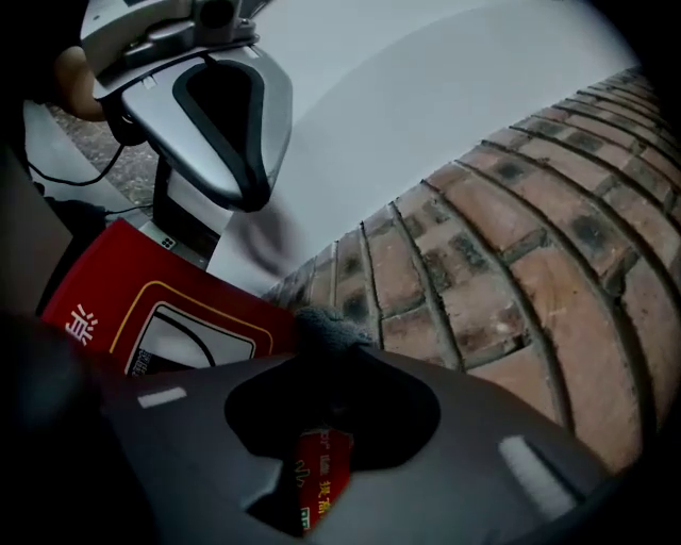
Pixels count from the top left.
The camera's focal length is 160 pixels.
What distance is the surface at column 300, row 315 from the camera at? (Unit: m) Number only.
0.110
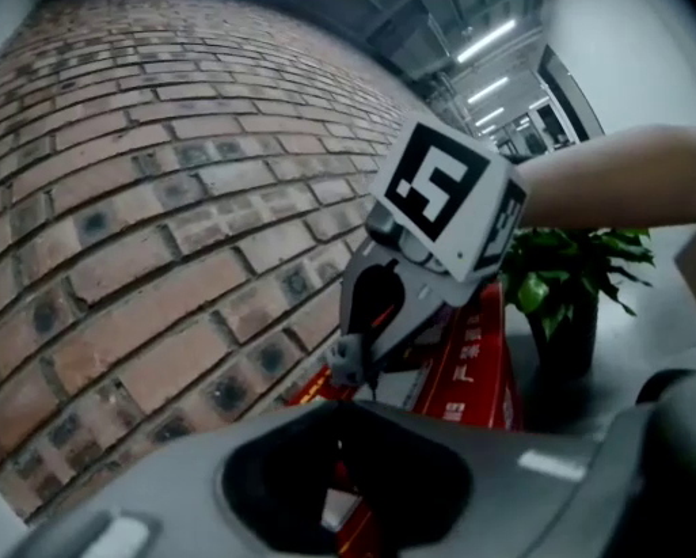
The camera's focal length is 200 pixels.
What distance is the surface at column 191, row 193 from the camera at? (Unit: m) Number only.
0.211
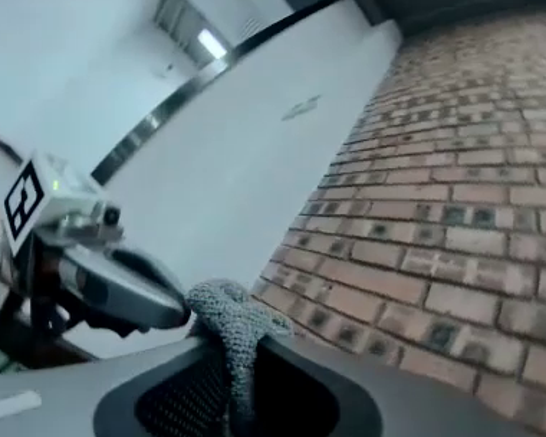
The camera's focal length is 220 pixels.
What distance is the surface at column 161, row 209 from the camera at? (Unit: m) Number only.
0.582
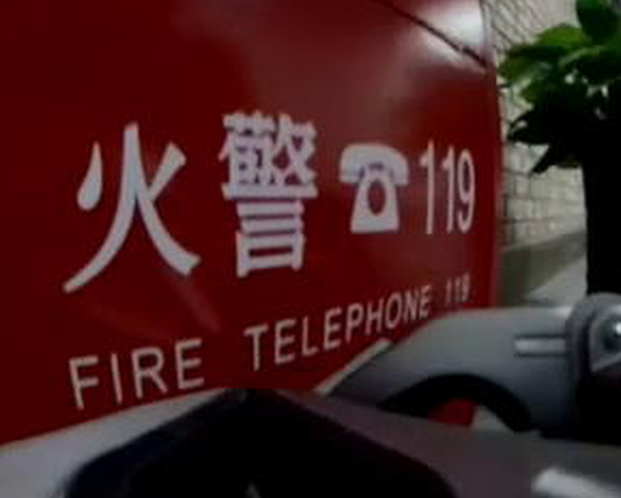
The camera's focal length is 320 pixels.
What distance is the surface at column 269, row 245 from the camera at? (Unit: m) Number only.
0.118
